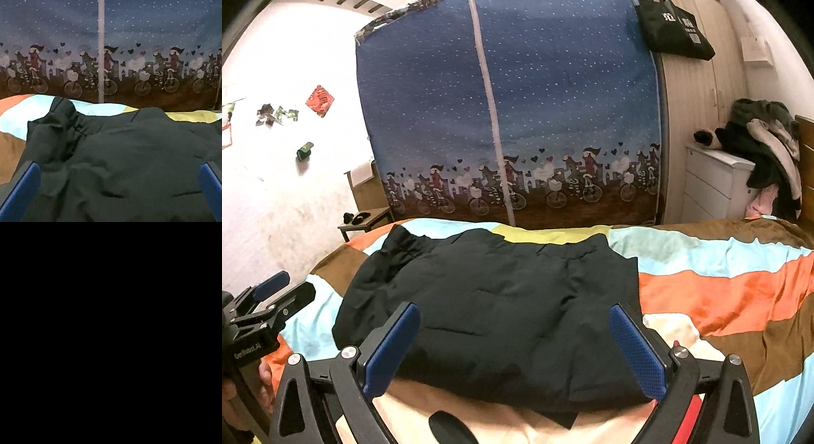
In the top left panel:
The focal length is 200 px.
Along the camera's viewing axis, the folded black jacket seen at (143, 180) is 260mm out.
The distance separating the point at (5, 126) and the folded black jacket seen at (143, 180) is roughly 360mm.
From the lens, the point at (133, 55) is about 1007mm away.
